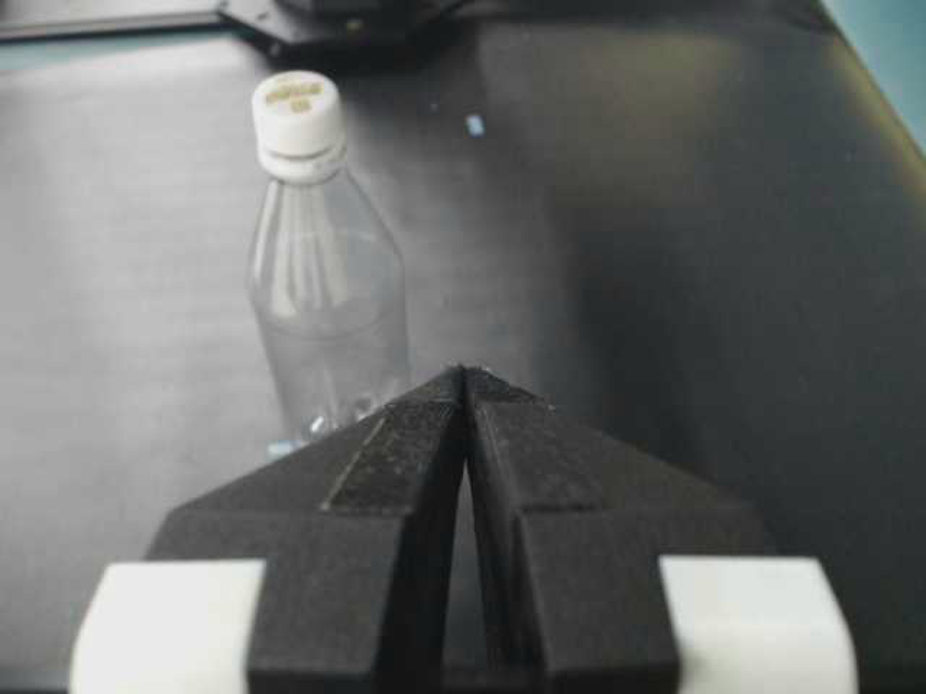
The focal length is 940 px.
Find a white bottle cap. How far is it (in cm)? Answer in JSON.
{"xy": [294, 104], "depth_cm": 33.7}
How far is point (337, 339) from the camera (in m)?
0.40
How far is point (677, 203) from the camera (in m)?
0.59
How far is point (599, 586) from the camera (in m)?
0.08
